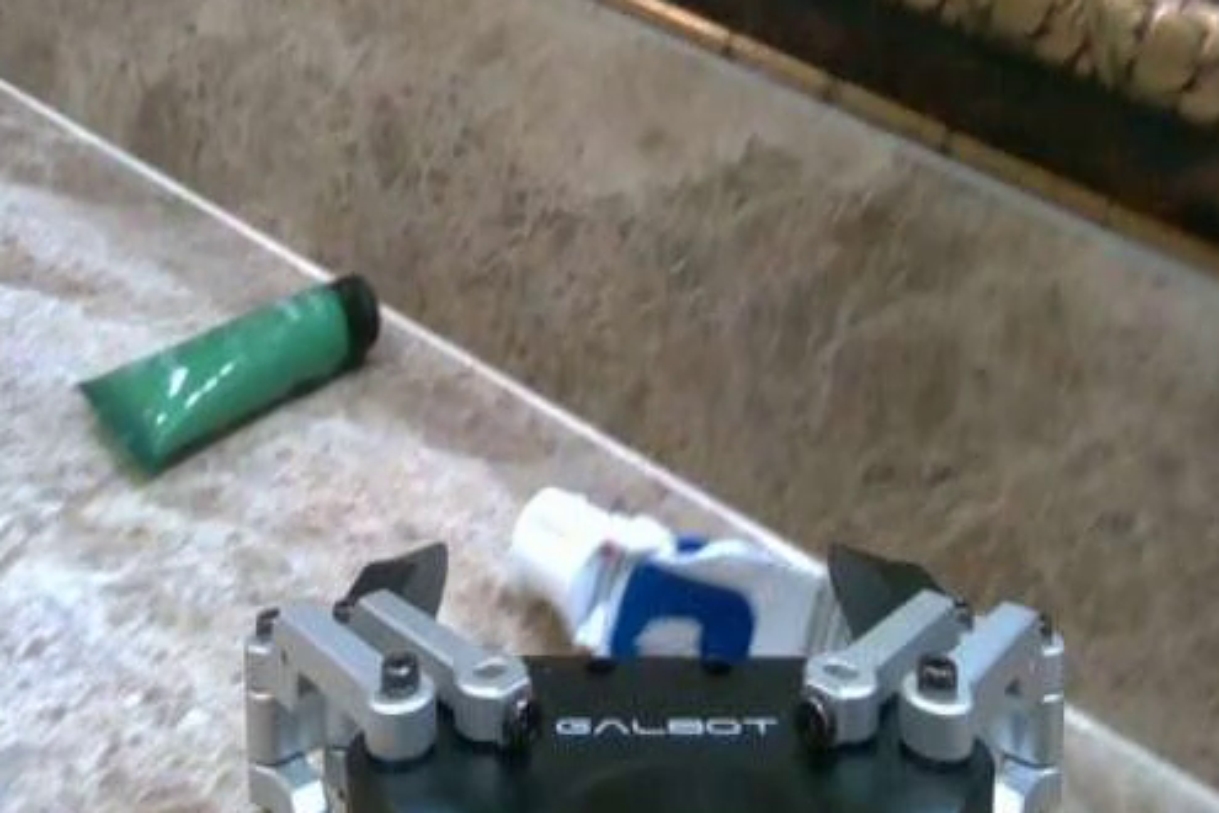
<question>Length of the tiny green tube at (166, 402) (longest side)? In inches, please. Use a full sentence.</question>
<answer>Based on the photo, the length of the tiny green tube at (166, 402) is estimated at 3.8 in.</answer>
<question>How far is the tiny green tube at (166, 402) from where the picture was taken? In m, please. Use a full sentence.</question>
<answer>The tiny green tube at (166, 402) has a depth from the camera of 0.254 m.</answer>
